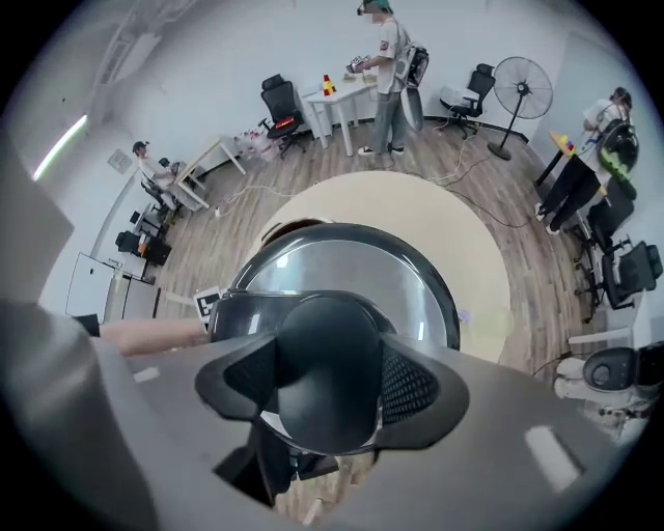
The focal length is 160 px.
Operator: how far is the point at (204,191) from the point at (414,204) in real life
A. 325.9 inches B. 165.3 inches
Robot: B. 165.3 inches
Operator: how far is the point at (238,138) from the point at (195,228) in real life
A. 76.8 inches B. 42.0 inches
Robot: A. 76.8 inches
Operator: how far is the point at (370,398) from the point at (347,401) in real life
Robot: 0.5 inches
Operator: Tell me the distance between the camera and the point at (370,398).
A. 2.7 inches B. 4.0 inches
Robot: A. 2.7 inches
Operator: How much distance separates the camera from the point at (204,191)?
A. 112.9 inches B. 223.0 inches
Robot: A. 112.9 inches
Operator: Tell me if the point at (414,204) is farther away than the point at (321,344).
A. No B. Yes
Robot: B. Yes
